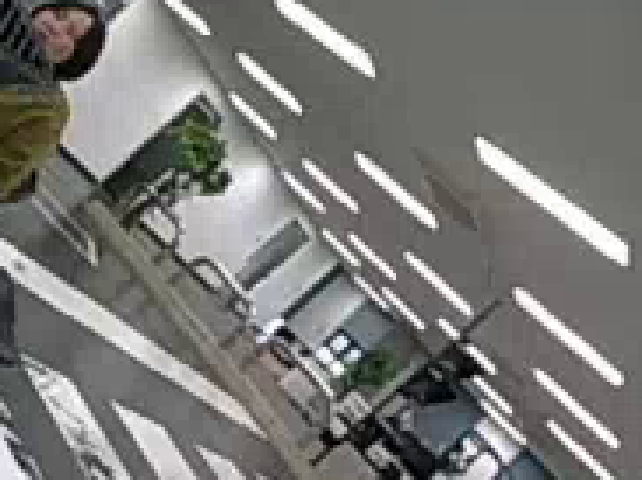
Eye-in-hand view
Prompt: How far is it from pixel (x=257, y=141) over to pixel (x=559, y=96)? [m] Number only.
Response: 4.3

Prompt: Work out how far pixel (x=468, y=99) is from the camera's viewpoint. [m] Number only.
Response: 4.6

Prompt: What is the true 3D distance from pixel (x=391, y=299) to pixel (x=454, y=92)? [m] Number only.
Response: 3.5

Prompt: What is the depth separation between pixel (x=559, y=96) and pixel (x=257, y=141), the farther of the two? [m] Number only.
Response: 3.9

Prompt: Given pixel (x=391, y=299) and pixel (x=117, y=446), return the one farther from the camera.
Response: pixel (x=391, y=299)

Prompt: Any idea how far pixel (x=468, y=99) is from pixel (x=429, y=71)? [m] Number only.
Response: 0.3

